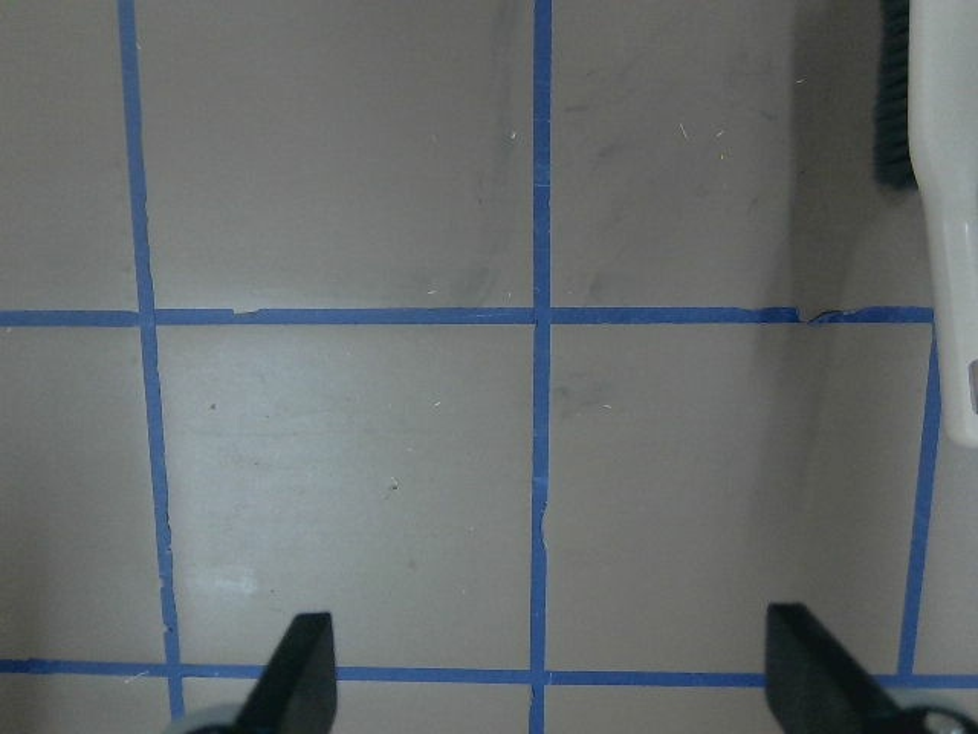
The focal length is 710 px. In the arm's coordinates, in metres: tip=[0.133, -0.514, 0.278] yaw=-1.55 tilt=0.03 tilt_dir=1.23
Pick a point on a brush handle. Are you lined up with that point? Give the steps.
Brush handle: at (942, 87)
Where the gripper would land: (529, 420)
Gap right in the image ≈ 0.206 m
Gap up in the image ≈ 0.174 m
Image right, in the arm's axes = (cos(yaw), sin(yaw)) = (cos(-1.55), sin(-1.55)) = (0.021, -1.000)
Image up, in the arm's axes = (-sin(yaw), cos(yaw)) = (1.000, 0.021)
Move = gap right × image right + gap up × image up = 0.206 × (0.021, -1.000) + 0.174 × (1.000, 0.021) = (0.178, -0.202) m
New position = tip + move = (0.133, -0.514) + (0.178, -0.202) = (0.311, -0.716) m
Length of the move = √(0.178² + (-0.202)²) = 0.269 m
Lined up (within 0.02 m)? 0.269 ≥ 0.02, so no
